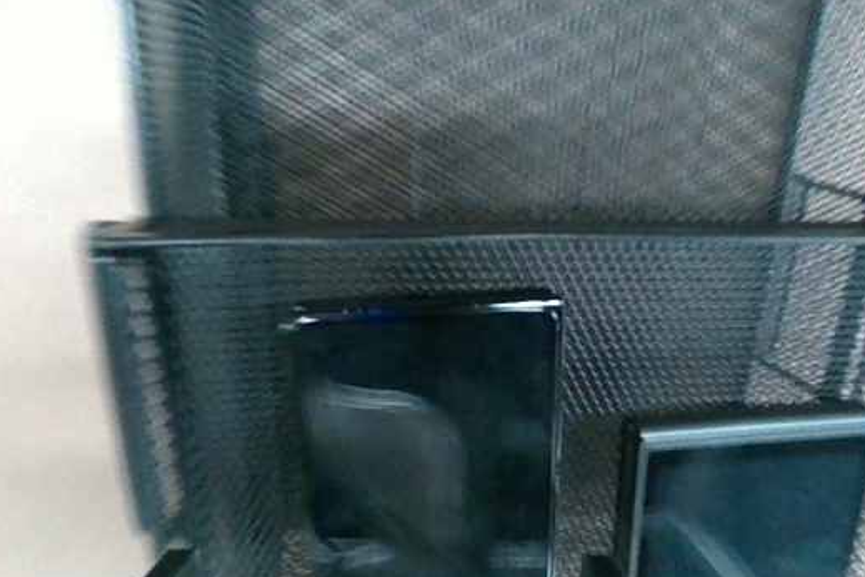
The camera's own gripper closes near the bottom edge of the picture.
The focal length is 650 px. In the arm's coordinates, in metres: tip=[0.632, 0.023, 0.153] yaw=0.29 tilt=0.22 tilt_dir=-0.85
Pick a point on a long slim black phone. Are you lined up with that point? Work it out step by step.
Long slim black phone: at (427, 497)
Going straight down, the gripper lands at: (392, 502)
Gap right in the image ≈ 0.010 m
Gap up in the image ≈ 0.001 m
Image right, in the arm's axes = (cos(yaw), sin(yaw)) = (cos(0.29), sin(0.29)) = (0.958, 0.286)
Image up, in the arm's axes = (-sin(yaw), cos(yaw)) = (-0.286, 0.958)
Move = gap right · image right + gap up · image up = 0.010 · (0.958, 0.286) + 0.001 · (-0.286, 0.958) = (0.009, 0.004) m
New position = tip + move = (0.632, 0.023) + (0.009, 0.004) = (0.641, 0.027) m
Length of the move = √(0.009² + 0.004²) = 0.010 m
Lined up (within 0.02 m)? 0.010 < 0.02, so yes
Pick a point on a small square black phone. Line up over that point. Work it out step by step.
Small square black phone: at (752, 524)
Going straight down, the gripper lands at: (392, 502)
Gap right in the image ≈ 0.112 m
Gap up in the image ≈ -0.013 m
Image right, in the arm's axes = (cos(yaw), sin(yaw)) = (cos(0.29), sin(0.29)) = (0.958, 0.286)
Image up, in the arm's axes = (-sin(yaw), cos(yaw)) = (-0.286, 0.958)
Move = gap right · image right + gap up · image up = 0.112 · (0.958, 0.286) + (-0.013) · (-0.286, 0.958) = (0.111, 0.020) m
New position = tip + move = (0.632, 0.023) + (0.111, 0.020) = (0.743, 0.043) m
Length of the move = √(0.111² + 0.020²) = 0.113 m
Lined up before the move (within 0.02 m)? 0.113 ≥ 0.02, so no
